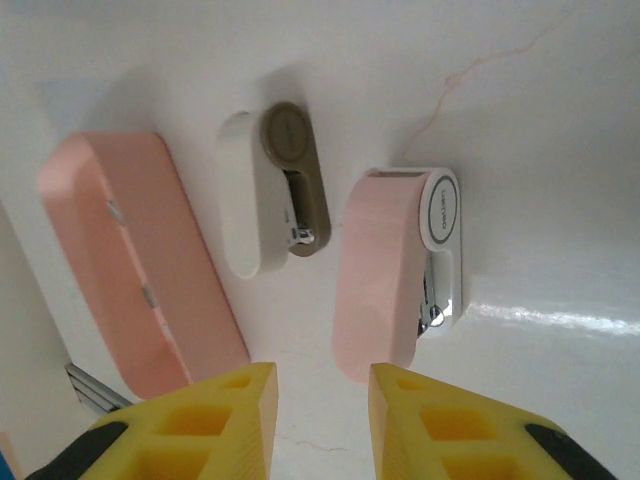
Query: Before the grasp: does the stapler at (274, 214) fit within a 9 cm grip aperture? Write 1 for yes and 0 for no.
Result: 1
